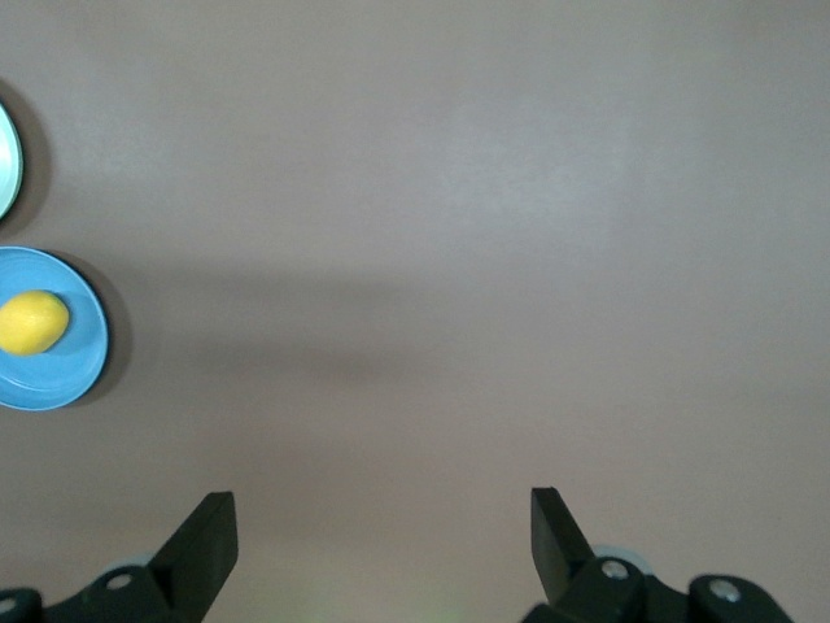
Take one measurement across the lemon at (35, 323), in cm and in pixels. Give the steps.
Real size: about 7.5 cm
Edges: (35, 290), (35, 354)
Apparent size = 354 - 290 = 64 px
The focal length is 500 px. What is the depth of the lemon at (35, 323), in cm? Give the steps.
Depth = focal length * real size / apparent size = 500 * 7.5 / 64 = 58.6 cm
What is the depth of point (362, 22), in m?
0.53
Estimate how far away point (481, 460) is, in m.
0.62
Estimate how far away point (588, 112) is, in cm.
54.0
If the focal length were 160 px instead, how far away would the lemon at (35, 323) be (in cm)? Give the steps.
Depth = focal length * real size / apparent size = 160 * 7.5 / 64 = 18.8 cm
